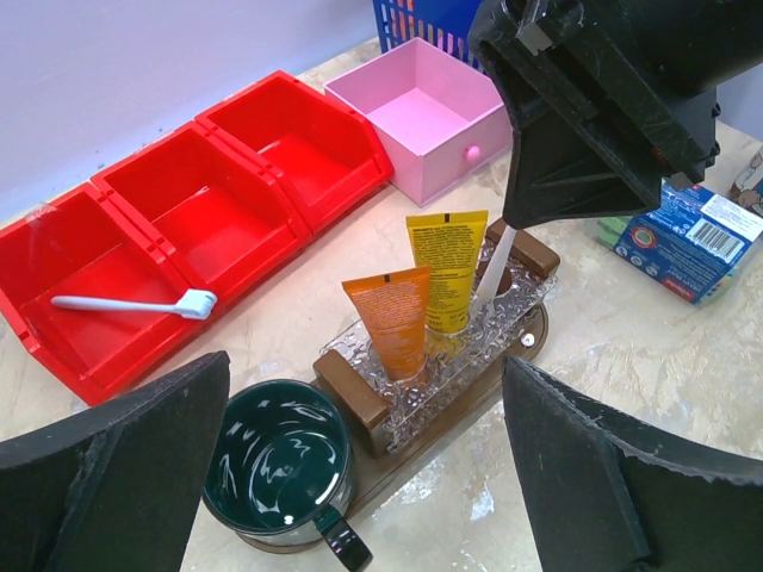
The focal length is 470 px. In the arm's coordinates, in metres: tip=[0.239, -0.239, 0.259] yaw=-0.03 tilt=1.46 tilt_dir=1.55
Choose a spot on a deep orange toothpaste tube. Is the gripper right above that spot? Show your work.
Deep orange toothpaste tube: at (390, 303)
Where the gripper would land: (393, 510)
Offset right in the picture ≈ 0.006 m
Offset up in the picture ≈ 0.074 m
Picture right, in the arm's axes = (cos(yaw), sin(yaw)) = (cos(-0.03), sin(-0.03)) = (1.000, -0.030)
Picture up, in the arm's axes = (-sin(yaw), cos(yaw)) = (0.030, 1.000)
Move = offset right × picture right + offset up × picture up = 0.006 × (1.000, -0.030) + 0.074 × (0.030, 1.000) = (0.008, 0.074) m
Target = tip + move = (0.239, -0.239) + (0.008, 0.074) = (0.247, -0.165) m
Length of the move = √(0.008² + 0.074²) = 0.074 m
Lined up (within 0.02 m)? 0.074 ≥ 0.02, so no
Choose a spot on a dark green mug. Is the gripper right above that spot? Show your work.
Dark green mug: at (279, 487)
Where the gripper would land: (393, 510)
Offset right in the picture ≈ -0.077 m
Offset up in the picture ≈ 0.008 m
Picture right, in the arm's axes = (cos(yaw), sin(yaw)) = (cos(-0.03), sin(-0.03)) = (1.000, -0.030)
Picture up, in the arm's axes = (-sin(yaw), cos(yaw)) = (0.030, 1.000)
Move = offset right × picture right + offset up × picture up = -0.077 × (1.000, -0.030) + 0.008 × (0.030, 1.000) = (-0.077, 0.010) m
Target = tip + move = (0.239, -0.239) + (-0.077, 0.010) = (0.162, -0.229) m
Length of the move = √((-0.077)² + 0.010²) = 0.078 m
Lined up (within 0.02 m)? 0.078 ≥ 0.02, so no
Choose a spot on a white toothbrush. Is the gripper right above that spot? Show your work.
White toothbrush: at (197, 303)
Where the gripper would land: (393, 510)
Offset right in the picture ≈ -0.157 m
Offset up in the picture ≈ 0.146 m
Picture right, in the arm's axes = (cos(yaw), sin(yaw)) = (cos(-0.03), sin(-0.03)) = (1.000, -0.030)
Picture up, in the arm's axes = (-sin(yaw), cos(yaw)) = (0.030, 1.000)
Move = offset right × picture right + offset up × picture up = -0.157 × (1.000, -0.030) + 0.146 × (0.030, 1.000) = (-0.153, 0.151) m
Target = tip + move = (0.239, -0.239) + (-0.153, 0.151) = (0.086, -0.088) m
Length of the move = √((-0.153)² + 0.151²) = 0.215 m
Lined up (within 0.02 m)? 0.215 ≥ 0.02, so no
